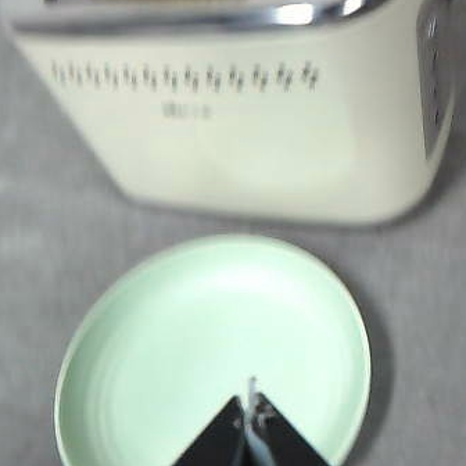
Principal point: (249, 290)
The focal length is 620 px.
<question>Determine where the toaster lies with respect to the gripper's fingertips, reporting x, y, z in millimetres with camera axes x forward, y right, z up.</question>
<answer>[195, 19, 129]</answer>
